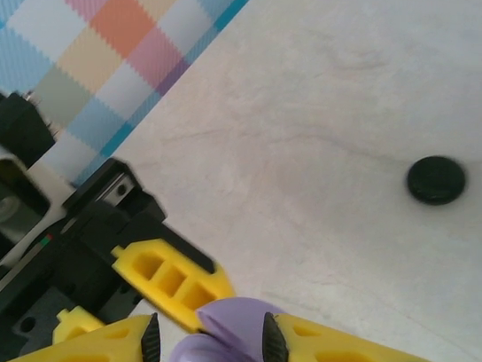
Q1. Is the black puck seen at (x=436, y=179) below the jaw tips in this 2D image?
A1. No.

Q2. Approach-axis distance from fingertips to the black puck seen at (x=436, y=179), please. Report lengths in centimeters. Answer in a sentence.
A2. Counting only the direction the gripper points, the black puck seen at (x=436, y=179) is ahead of the jaw tips by 22.6 cm.

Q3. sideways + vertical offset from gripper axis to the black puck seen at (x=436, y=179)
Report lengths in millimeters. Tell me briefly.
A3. Move 210 mm right and 50 mm down.

